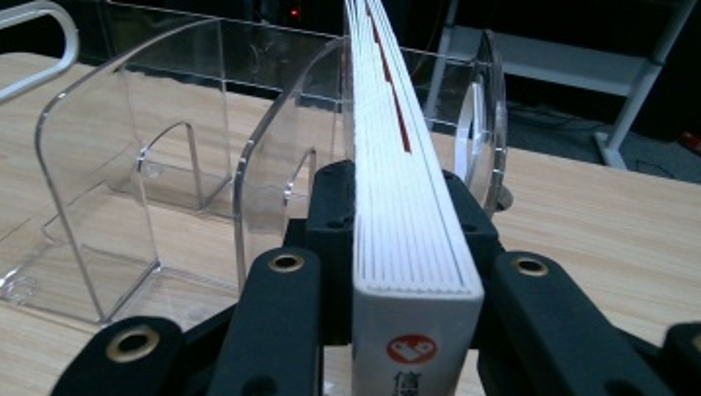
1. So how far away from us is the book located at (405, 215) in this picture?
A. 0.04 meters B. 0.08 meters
B
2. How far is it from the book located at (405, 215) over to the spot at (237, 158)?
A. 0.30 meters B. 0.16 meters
A
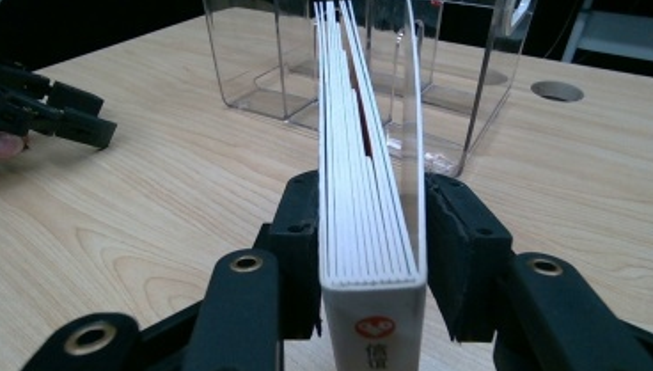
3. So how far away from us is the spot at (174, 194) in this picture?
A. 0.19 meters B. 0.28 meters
B
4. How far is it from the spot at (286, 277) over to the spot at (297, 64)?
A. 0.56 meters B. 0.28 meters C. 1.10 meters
B
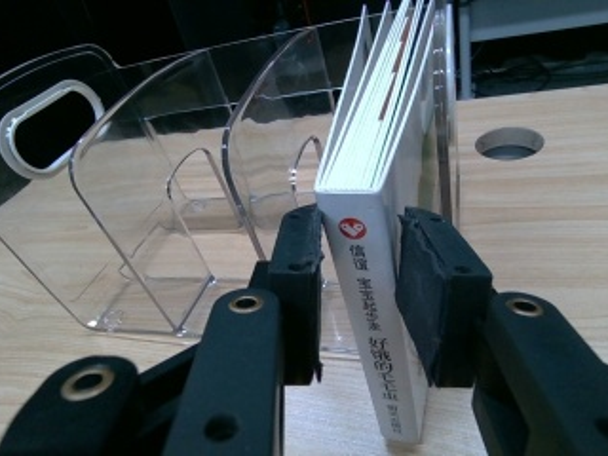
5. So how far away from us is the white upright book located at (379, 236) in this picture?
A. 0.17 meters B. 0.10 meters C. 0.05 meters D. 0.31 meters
B
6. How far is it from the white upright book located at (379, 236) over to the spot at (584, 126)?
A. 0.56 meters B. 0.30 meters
B
